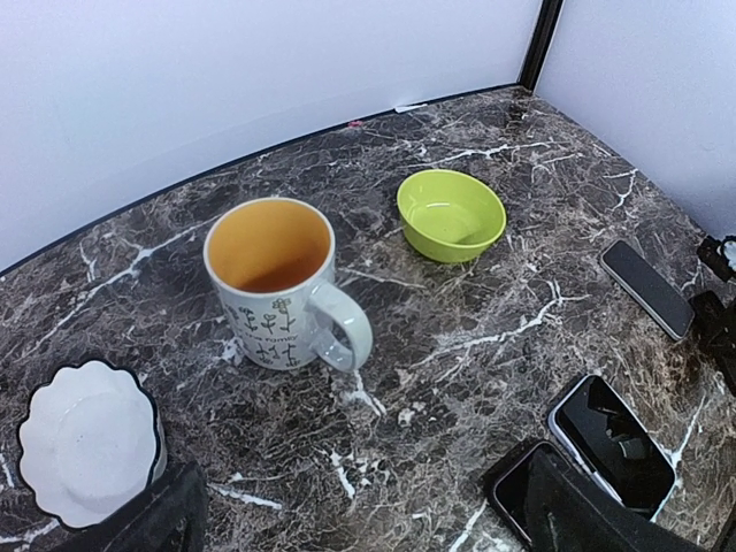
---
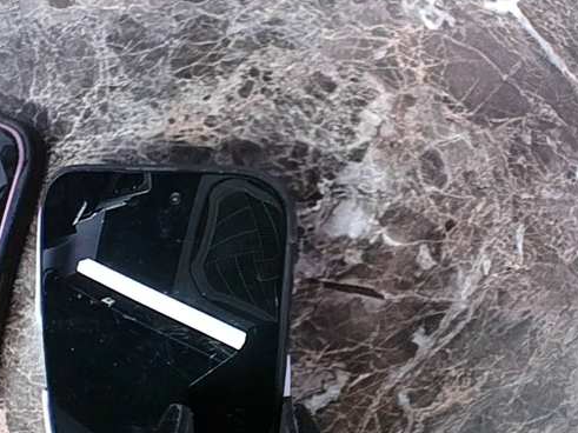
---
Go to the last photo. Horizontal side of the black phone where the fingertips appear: right
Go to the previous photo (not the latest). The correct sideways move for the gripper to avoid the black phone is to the left.
